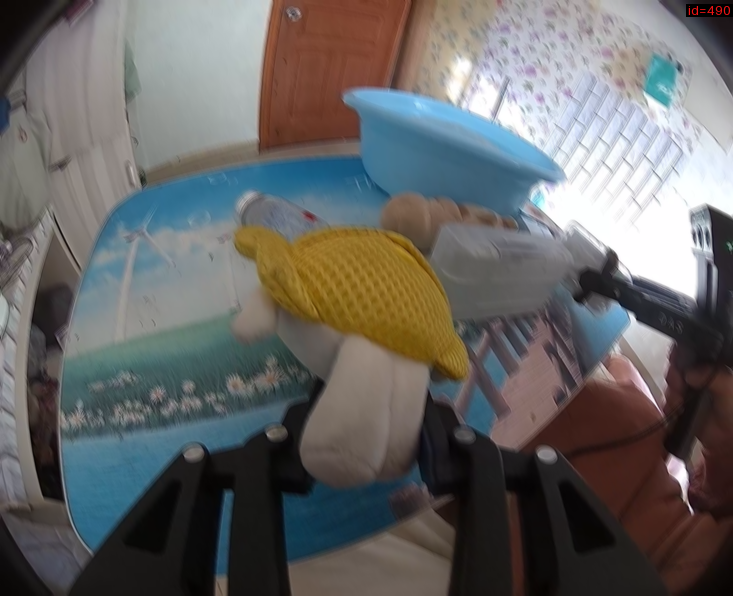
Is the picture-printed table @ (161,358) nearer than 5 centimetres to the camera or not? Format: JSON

{"answer": false}

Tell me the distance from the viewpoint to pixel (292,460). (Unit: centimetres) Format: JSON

{"answer_cm": 7}

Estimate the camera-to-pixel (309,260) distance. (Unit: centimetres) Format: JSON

{"answer_cm": 9}

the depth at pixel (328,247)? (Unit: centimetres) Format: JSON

{"answer_cm": 9}

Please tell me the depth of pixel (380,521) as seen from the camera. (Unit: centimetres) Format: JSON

{"answer_cm": 10}

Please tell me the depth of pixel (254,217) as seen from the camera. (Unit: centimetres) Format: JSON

{"answer_cm": 17}

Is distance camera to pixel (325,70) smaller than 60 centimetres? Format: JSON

{"answer": false}

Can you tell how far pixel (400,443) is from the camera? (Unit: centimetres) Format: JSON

{"answer_cm": 8}

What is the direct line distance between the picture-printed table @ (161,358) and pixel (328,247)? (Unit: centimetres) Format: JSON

{"answer_cm": 12}

